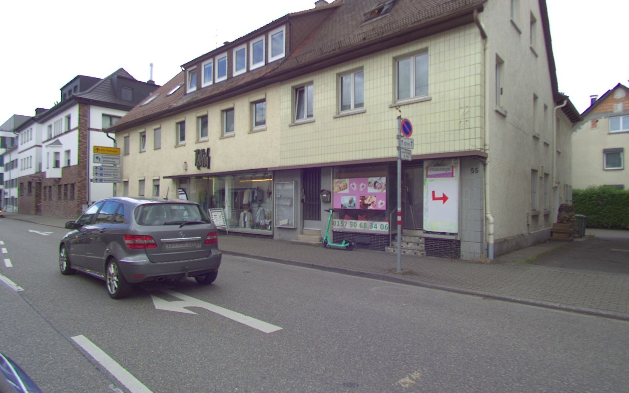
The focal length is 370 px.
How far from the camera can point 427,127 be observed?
9620mm

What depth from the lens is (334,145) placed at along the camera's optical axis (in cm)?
1165

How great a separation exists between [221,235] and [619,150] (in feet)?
118

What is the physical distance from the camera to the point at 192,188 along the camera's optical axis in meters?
17.6

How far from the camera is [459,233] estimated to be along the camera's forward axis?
9023 mm

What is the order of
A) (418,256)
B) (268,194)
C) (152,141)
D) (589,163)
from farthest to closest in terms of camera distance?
1. (589,163)
2. (152,141)
3. (268,194)
4. (418,256)

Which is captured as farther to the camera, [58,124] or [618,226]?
[58,124]

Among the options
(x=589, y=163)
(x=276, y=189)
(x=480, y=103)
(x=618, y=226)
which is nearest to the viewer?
(x=480, y=103)

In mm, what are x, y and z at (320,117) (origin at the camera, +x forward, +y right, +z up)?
(12083, 172, 2541)

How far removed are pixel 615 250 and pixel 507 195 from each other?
16.7ft

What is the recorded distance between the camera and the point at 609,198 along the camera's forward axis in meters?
28.2

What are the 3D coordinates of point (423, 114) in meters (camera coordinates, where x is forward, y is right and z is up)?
(9.69, 2.86, 2.11)

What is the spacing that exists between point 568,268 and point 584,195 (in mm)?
26243

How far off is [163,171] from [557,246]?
1799 cm

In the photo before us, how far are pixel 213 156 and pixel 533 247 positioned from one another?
1281 centimetres

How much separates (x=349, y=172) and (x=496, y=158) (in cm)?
440

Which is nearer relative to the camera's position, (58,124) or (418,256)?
(418,256)

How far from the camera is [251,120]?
1458 centimetres

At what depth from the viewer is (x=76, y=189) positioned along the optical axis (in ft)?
93.8

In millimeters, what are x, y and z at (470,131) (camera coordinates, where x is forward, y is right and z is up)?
(8910, 3753, 1528)

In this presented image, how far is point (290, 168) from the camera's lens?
12156 millimetres

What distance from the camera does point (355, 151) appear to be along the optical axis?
11075 millimetres

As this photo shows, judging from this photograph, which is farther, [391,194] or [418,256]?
[391,194]
